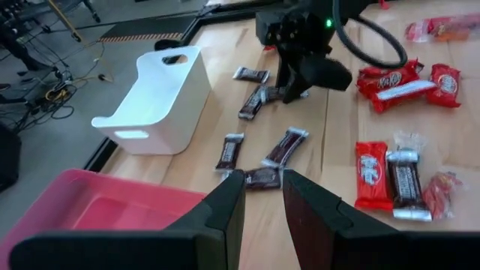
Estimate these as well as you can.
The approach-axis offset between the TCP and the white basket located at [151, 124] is 218 mm.
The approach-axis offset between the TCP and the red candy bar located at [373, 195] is 129 mm.
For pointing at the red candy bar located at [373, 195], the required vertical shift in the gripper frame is down.
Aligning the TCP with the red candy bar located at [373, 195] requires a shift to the right.
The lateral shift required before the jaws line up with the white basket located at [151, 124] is 134 mm left.
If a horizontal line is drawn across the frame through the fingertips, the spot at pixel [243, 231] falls below it.
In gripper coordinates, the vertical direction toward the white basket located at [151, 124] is down.
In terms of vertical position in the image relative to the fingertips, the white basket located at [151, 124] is further up.
